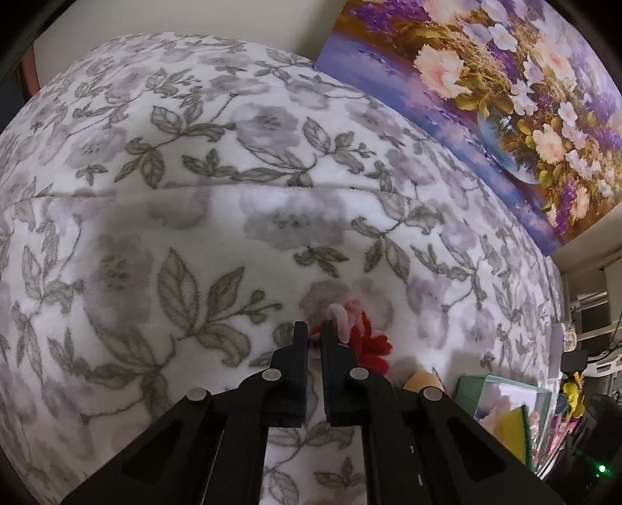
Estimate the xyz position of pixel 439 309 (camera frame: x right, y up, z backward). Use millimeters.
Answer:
(114, -38, -185)

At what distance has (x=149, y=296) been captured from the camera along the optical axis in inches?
4.79

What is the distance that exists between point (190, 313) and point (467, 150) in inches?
15.61

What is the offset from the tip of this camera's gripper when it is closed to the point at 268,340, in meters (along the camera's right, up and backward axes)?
(-0.025, -0.010, -0.008)

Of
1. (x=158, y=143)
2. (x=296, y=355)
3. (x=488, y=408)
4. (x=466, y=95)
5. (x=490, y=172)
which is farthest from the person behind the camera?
(x=490, y=172)

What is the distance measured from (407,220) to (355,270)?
7.4cm

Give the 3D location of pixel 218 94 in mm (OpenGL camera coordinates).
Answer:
(-94, 178, -185)

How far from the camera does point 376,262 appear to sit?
0.178 metres

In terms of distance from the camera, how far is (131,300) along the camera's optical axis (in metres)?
0.117

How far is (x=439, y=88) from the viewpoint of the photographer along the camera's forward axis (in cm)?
21.5

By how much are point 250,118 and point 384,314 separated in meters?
0.206

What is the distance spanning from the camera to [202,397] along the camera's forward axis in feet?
0.210

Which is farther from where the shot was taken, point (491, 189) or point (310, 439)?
point (491, 189)

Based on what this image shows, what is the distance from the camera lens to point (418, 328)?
0.173 metres

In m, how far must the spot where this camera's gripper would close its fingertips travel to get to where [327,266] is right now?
0.050

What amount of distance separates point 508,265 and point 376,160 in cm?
24.0

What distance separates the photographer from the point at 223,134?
0.172 meters

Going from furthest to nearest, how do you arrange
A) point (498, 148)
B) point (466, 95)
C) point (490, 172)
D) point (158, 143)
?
1. point (490, 172)
2. point (498, 148)
3. point (466, 95)
4. point (158, 143)

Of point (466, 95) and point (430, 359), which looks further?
point (466, 95)

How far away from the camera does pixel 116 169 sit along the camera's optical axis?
133 mm

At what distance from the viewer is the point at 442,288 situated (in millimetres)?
193

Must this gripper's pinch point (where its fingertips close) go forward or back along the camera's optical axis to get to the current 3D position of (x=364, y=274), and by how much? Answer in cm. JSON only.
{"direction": "forward", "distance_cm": 4.1}

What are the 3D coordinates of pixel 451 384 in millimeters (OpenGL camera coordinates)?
(128, -106, -169)

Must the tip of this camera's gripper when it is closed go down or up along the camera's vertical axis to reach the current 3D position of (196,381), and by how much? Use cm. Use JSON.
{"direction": "down", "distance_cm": 3.2}

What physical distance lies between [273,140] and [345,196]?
0.082 m

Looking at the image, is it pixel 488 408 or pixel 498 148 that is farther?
pixel 498 148

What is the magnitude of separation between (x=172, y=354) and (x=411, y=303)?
174 mm
